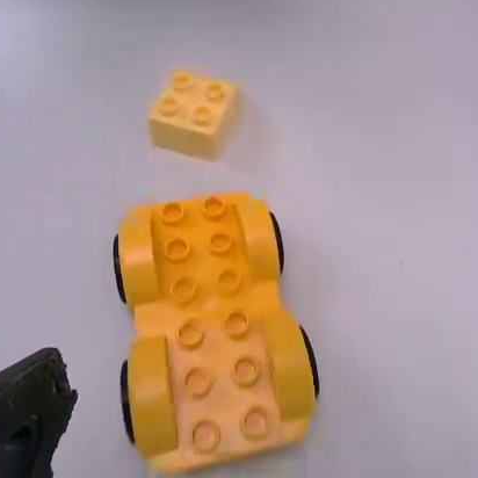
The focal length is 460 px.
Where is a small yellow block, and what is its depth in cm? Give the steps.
Position in the image: (194, 111)
Edges: (180, 153), (202, 77)
Apparent size = sqrt((202 - 180)^2 + (153 - 77)^2) = 79 px
Physical size: about 3.9 cm
Distance from the camera = focal length * physical size / apparent size = 460 * 3.9 / 79 = 22.7 cm
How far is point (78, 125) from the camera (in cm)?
22.5
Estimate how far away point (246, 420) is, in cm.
14.1
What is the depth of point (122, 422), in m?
0.156
